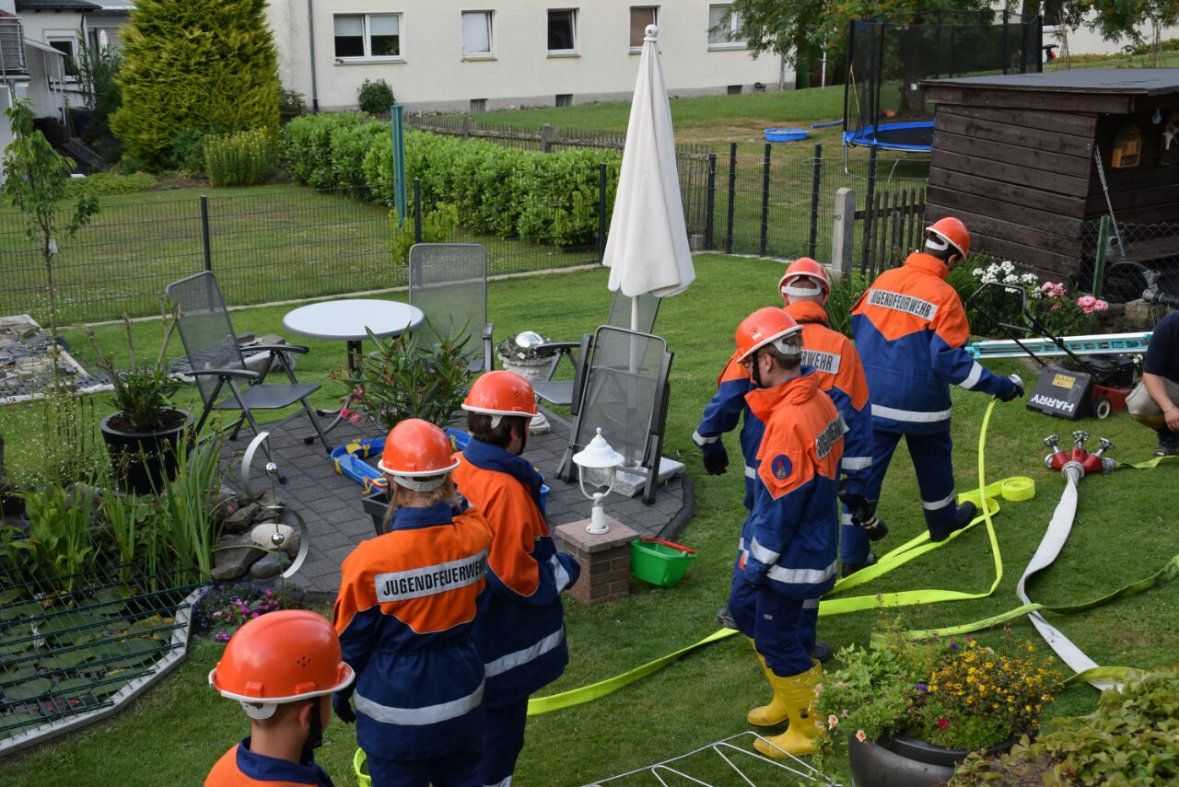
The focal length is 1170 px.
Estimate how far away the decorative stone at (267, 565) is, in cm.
649.2
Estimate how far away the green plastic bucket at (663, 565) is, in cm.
659.8
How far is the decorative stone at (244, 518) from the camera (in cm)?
682.4
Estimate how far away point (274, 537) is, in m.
6.699
